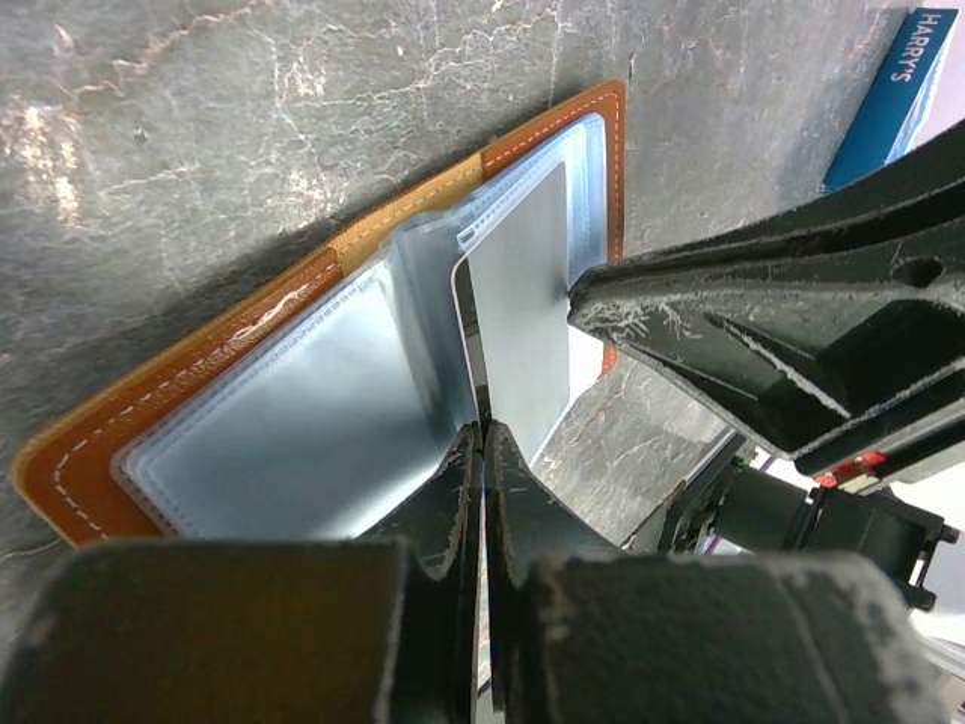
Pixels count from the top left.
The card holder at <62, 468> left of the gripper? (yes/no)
Yes.
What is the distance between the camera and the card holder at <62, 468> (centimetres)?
8.2 centimeters.
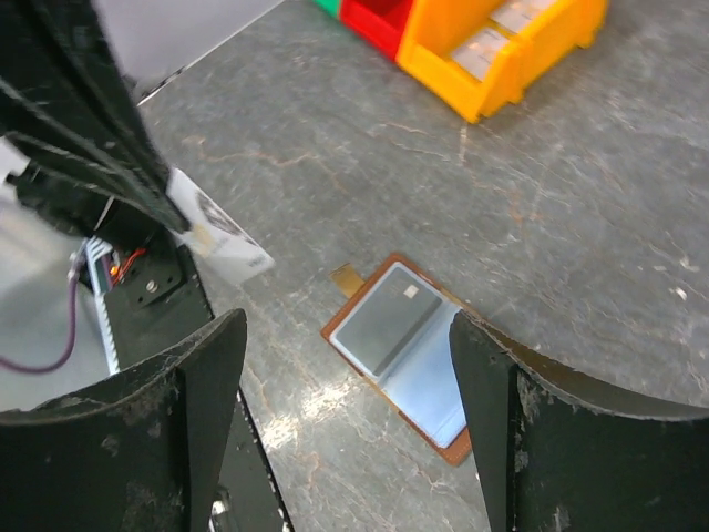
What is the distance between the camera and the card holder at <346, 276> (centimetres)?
41.5 centimeters.
